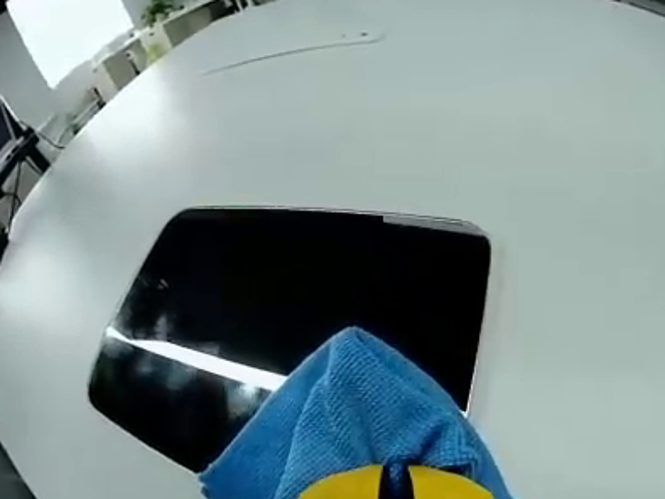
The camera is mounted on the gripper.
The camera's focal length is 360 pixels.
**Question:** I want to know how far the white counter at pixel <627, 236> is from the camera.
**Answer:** Estimated at 15.1 cm.

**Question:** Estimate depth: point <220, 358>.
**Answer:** Its depth is about 16.8 cm.

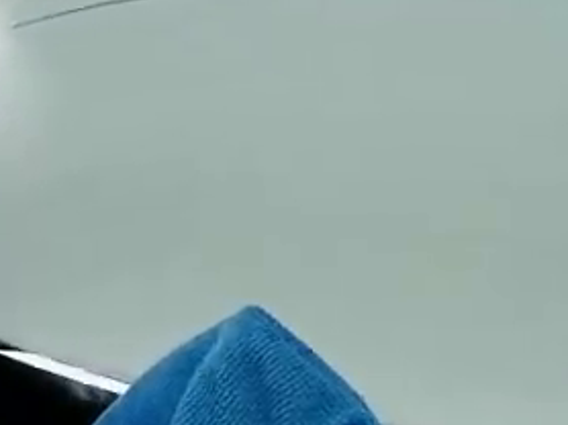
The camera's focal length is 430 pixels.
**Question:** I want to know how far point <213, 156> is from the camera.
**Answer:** Estimated at 20.7 cm.

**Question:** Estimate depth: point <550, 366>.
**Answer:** Its depth is about 13.1 cm.

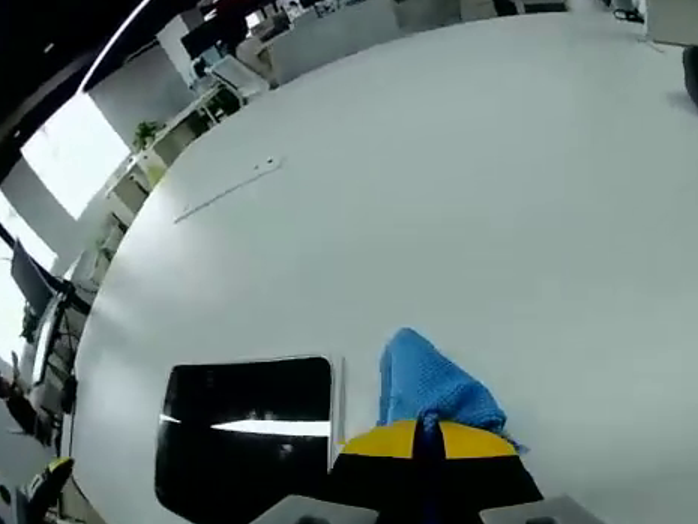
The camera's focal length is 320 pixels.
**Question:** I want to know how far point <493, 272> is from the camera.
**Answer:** Estimated at 20.4 cm.

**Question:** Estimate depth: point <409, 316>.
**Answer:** Its depth is about 21.5 cm.

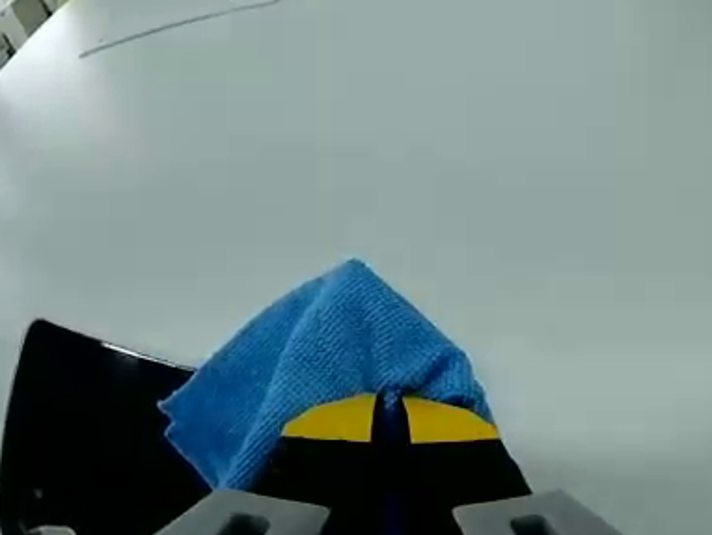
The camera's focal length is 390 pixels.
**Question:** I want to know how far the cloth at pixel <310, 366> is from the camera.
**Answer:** Estimated at 11.3 cm.

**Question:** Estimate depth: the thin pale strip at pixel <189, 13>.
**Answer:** Its depth is about 32.4 cm.

